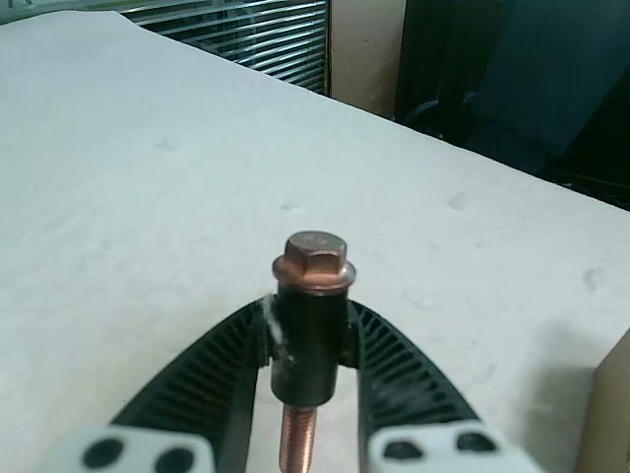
From this vantage point, how far off is the spot at (496,102)? Tell me briefly.
Somewhere near 478 mm.

What's the distance from my viewpoint to the spot at (442,146)? Answer in a sentence.
The spot at (442,146) sits about 449 mm away.

Depth reading at the spot at (422,339)? Tell me briefly.
256 mm, roughly.

Which is the far one, the spot at (471,361) or the spot at (213,416)? Answer in a sentence.
The spot at (471,361) is deeper.

how far between the spot at (442,146) and the spot at (496,102)
Answer in a sentence.
I get 88 mm.

